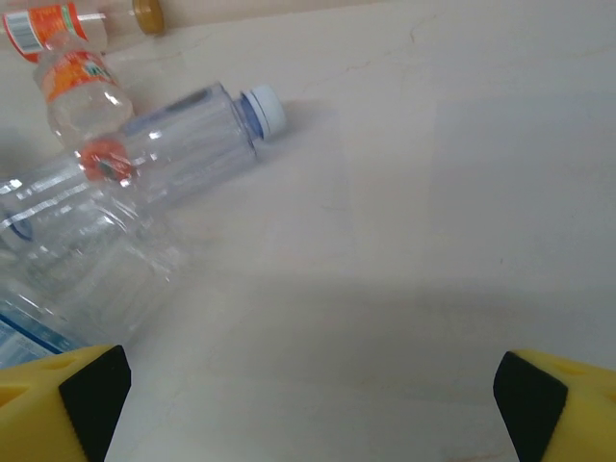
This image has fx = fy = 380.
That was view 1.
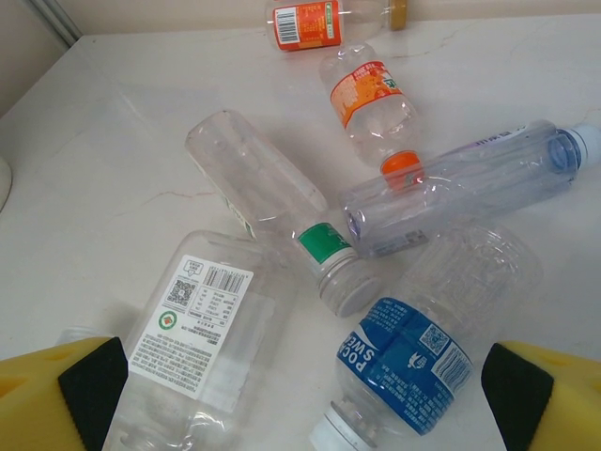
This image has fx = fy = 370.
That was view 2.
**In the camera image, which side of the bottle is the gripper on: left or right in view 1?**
right

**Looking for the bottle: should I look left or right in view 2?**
right

